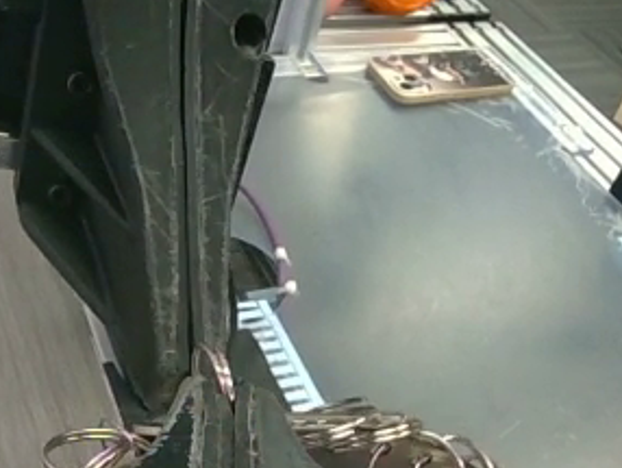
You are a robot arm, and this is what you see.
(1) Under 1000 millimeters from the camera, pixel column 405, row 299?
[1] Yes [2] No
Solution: [1]
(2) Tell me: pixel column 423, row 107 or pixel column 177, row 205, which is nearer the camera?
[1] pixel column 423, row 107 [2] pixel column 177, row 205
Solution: [2]
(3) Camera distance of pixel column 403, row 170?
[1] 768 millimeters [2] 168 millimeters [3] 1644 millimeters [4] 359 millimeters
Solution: [1]
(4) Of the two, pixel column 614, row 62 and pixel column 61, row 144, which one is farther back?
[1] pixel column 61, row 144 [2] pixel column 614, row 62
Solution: [2]
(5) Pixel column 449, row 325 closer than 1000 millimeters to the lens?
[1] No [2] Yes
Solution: [2]
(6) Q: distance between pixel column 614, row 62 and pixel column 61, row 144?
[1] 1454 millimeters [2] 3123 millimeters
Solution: [2]
